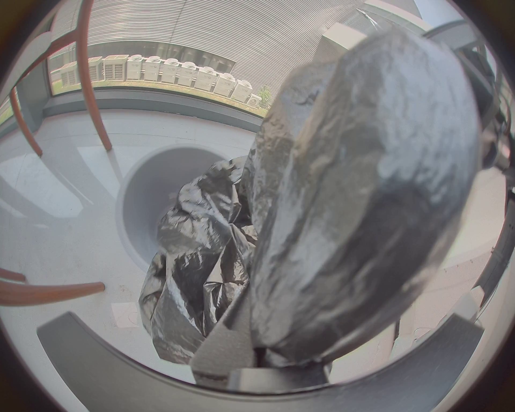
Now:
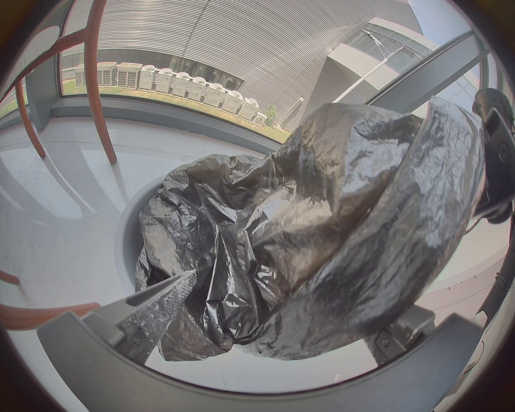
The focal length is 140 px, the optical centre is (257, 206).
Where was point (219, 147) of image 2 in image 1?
[211, 128]
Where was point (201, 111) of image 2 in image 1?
[192, 95]
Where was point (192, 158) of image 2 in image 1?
[185, 140]
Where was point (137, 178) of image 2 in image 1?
[132, 162]
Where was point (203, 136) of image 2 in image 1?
[194, 118]
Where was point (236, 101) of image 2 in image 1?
[228, 84]
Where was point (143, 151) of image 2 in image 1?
[136, 137]
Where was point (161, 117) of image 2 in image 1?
[152, 102]
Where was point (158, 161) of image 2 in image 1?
[152, 144]
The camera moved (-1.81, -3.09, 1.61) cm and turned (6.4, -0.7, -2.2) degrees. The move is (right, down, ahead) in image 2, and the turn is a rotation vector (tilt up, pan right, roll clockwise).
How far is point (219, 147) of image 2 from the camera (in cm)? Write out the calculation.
Same point in image 1: (211, 128)
Lens distortion: too large to triangulate
Depth by eye ≈ 57.5 cm
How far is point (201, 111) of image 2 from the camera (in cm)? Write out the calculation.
Same point in image 1: (192, 95)
Lens distortion: too large to triangulate
Depth by eye ≈ 52.9 cm
